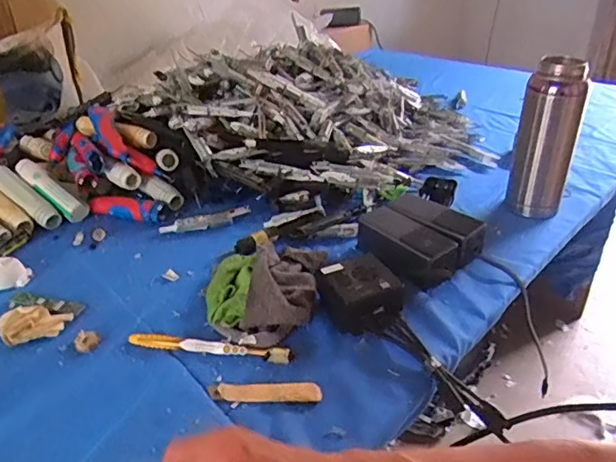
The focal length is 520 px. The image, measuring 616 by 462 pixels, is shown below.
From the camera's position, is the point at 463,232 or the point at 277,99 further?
the point at 277,99

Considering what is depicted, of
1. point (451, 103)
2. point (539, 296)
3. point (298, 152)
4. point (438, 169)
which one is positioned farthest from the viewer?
point (539, 296)

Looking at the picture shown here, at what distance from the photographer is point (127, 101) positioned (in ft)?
3.089

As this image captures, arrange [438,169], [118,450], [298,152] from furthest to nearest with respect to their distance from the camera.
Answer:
[438,169] → [298,152] → [118,450]

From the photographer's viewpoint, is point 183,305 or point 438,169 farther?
point 438,169

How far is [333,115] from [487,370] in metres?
0.784

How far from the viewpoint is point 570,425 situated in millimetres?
1177

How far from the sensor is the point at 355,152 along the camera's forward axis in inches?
33.61

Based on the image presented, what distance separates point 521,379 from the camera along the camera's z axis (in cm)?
129.8

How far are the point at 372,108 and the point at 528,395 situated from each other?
2.592 ft

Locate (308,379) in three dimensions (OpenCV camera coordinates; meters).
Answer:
(0.000, 0.147, 0.521)

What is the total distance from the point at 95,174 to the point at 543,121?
0.655 metres

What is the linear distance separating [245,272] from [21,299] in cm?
27.4

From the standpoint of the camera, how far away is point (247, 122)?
2.860 ft

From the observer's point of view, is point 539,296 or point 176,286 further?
point 539,296

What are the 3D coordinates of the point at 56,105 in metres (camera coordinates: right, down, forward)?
(-0.490, -0.244, 1.020)

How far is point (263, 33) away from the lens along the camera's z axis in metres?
1.415

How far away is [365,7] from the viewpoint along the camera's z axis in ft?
6.863

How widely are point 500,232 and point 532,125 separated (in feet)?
0.510

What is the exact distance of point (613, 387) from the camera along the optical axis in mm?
1248

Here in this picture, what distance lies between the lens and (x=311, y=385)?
1.652 ft

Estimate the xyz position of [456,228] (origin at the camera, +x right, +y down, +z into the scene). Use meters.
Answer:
(0.186, -0.003, 0.659)

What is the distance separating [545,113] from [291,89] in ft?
1.332
